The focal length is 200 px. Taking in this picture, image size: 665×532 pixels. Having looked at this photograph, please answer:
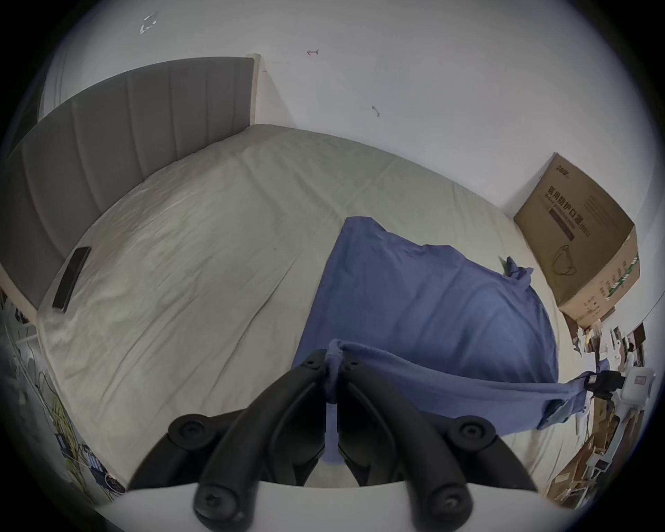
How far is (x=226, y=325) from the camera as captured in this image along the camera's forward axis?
0.674ft

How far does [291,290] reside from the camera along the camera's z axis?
25.3 centimetres

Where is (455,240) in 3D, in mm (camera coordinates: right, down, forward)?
(301, -65, 422)

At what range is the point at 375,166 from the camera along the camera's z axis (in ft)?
1.977

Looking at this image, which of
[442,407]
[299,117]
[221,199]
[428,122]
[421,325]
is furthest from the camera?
[299,117]

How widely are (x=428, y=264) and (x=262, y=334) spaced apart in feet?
0.964

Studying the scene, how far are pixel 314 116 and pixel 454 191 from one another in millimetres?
703

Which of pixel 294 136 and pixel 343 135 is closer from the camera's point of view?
pixel 294 136

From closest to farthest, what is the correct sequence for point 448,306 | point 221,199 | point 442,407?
point 442,407 → point 448,306 → point 221,199

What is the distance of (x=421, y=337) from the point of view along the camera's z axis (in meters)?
0.245

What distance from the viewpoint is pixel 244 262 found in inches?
10.44

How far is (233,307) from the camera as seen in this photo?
8.73 inches

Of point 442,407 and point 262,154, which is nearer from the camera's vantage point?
point 442,407

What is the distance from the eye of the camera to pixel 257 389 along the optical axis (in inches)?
6.73

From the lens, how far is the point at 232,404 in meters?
0.154

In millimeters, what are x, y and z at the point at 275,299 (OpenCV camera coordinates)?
(-73, 41, 242)

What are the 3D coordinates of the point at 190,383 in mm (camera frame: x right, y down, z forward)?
(-156, 128, 153)

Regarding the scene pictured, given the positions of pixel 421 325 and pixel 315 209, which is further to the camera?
pixel 315 209

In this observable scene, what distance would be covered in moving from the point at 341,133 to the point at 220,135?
1.752ft

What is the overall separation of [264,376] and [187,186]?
1.457 feet

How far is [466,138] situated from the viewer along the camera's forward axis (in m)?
0.621

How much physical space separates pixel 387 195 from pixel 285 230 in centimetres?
29.4

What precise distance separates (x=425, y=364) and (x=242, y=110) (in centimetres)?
106.9
